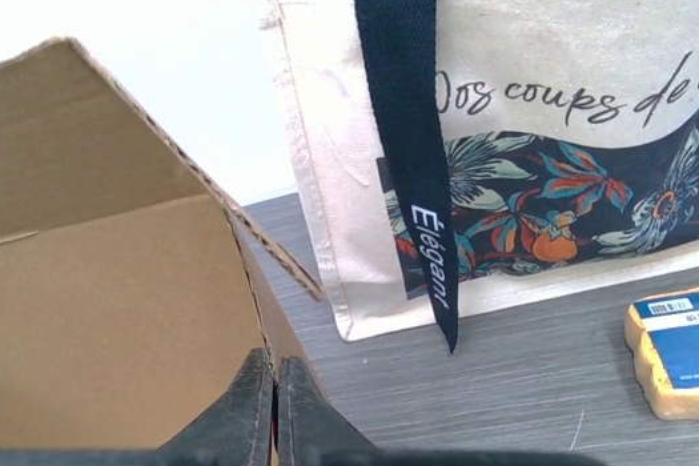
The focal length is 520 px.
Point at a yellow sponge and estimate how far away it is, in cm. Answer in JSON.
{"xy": [666, 325], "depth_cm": 28.7}
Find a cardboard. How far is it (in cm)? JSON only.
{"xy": [63, 292], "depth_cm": 19.8}
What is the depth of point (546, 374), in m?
0.331
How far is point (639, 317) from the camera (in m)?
0.297
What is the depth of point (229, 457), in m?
0.076
